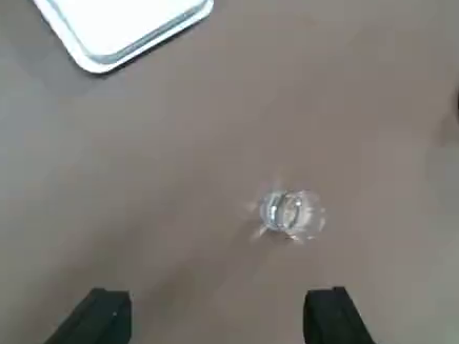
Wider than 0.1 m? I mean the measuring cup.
no
